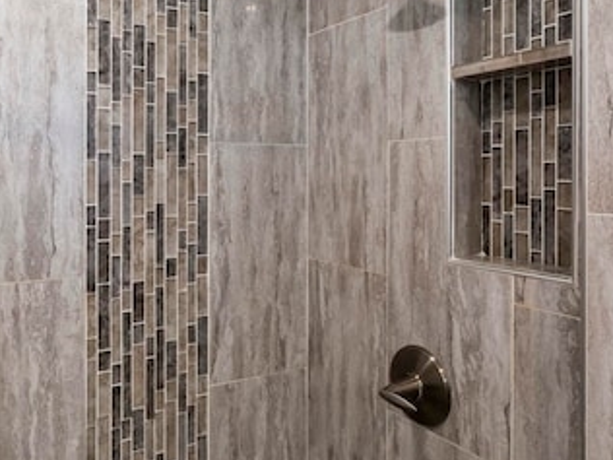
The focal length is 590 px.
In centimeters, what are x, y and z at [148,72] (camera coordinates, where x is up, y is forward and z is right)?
(32, 117, -33)

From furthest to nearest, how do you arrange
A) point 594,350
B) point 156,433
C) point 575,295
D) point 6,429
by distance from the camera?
point 156,433
point 6,429
point 575,295
point 594,350

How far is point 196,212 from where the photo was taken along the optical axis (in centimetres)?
127

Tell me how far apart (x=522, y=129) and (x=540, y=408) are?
0.43 m

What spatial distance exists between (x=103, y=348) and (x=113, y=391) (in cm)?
9

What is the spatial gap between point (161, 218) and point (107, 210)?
121 mm

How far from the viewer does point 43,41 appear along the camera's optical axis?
1.04 m

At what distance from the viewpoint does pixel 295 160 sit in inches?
55.7

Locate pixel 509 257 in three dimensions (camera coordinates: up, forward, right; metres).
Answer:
(-0.04, 1.06, 0.33)

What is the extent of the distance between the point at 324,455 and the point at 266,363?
0.81ft

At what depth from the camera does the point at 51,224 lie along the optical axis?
108cm

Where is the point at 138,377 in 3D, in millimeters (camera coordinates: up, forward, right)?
(-300, 1213, -348)

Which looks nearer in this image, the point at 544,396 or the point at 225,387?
the point at 544,396

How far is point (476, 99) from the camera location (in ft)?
3.53

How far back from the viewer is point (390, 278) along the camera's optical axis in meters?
1.21

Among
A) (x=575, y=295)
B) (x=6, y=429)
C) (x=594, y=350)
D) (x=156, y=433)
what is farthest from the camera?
(x=156, y=433)

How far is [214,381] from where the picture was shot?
1.33 metres

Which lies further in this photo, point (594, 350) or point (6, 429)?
point (6, 429)

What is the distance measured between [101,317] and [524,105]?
2.83 ft

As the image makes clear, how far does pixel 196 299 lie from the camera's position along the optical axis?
1288 millimetres

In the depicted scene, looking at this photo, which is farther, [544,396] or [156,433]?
[156,433]

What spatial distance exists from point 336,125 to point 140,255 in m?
0.52

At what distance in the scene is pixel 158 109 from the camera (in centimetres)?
119
